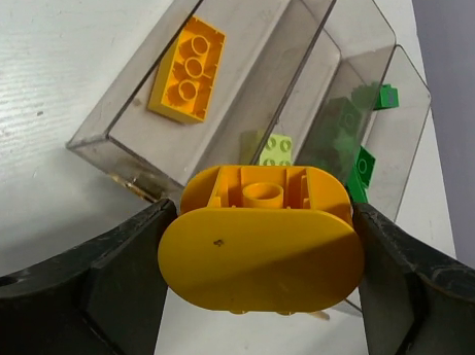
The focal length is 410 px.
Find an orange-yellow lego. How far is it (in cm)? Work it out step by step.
Location: (181, 92)
Endpoints: (174, 120), (202, 21)
Size in the image = √((202 − 174)² + (120 − 21)²) = 103 px
Real size ≈ 6.7 cm
Depth = focal length × real size / size in the image = 410 × 6.7 / 103 = 26.7 cm
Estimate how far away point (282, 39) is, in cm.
31.5
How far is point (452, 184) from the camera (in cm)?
58.3
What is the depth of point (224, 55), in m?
0.302
